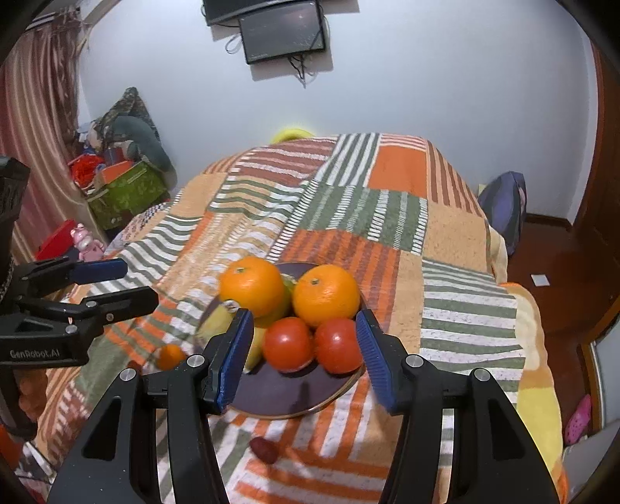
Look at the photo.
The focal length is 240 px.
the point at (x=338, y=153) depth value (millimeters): 496
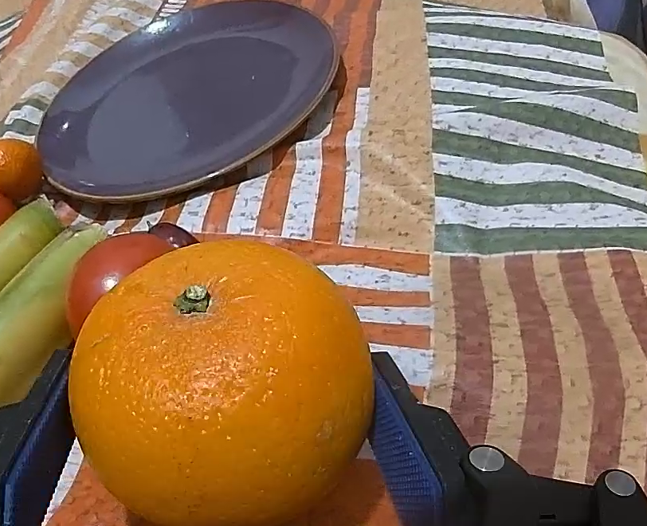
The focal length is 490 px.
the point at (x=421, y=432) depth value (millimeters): 88
